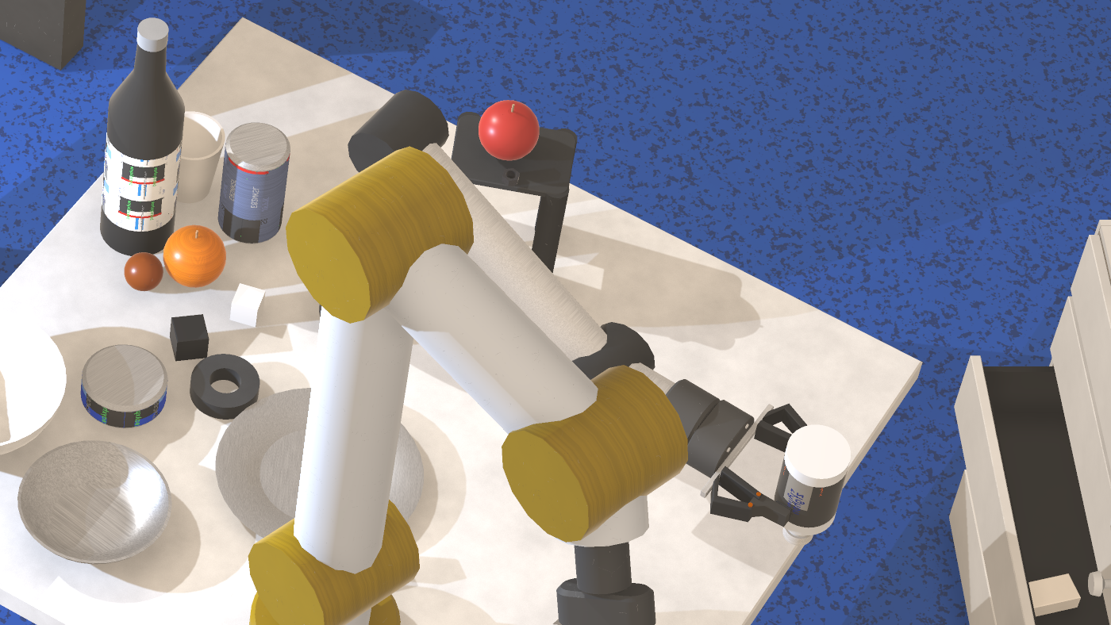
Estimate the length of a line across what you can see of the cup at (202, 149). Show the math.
Physical size ≈ 9.0 cm
Edge pixels: (198, 200), (205, 114)
Size in the image = √((205 − 198)² + (200 − 114)²) = 86 px
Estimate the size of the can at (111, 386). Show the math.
Physical size ≈ 8.4 cm
Edge pixels: (81, 386), (167, 386)
Size in the image = 167 − 81 = 86 px
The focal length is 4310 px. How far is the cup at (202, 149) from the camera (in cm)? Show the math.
Distance = focal length × physical size ÷ size in the image = 4310 × 9.0 ÷ 86 = 451.0 cm
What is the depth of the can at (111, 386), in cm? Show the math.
Distance = focal length × physical size ÷ size in the image = 4310 × 8.4 ÷ 86 = 421.0 cm
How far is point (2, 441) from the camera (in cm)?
423.5
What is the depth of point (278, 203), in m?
4.411
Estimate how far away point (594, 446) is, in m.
3.652
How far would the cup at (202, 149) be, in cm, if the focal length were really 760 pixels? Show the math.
Distance = focal length × physical size ÷ size in the image = 760 × 9.0 ÷ 86 = 79.5 cm
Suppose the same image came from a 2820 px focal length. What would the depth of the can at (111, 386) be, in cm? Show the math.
Distance = focal length × physical size ÷ size in the image = 2820 × 8.4 ÷ 86 = 275.4 cm
